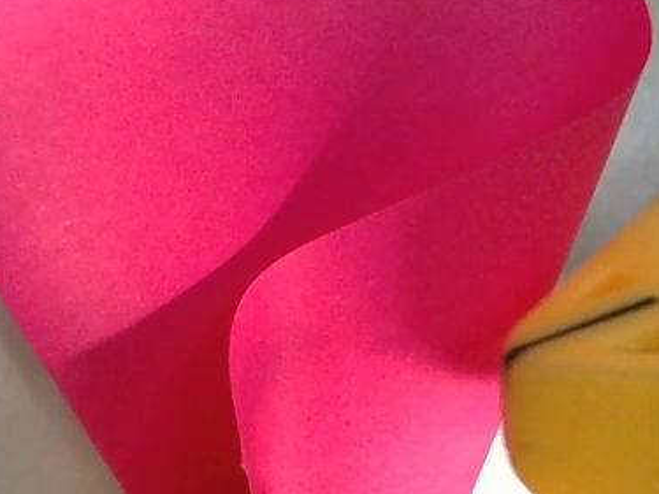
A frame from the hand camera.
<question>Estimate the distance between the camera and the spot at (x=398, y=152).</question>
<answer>about 10.0 cm</answer>
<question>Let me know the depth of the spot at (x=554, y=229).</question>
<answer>about 11.9 cm</answer>
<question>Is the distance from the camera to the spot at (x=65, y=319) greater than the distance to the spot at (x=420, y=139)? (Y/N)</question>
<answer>N</answer>
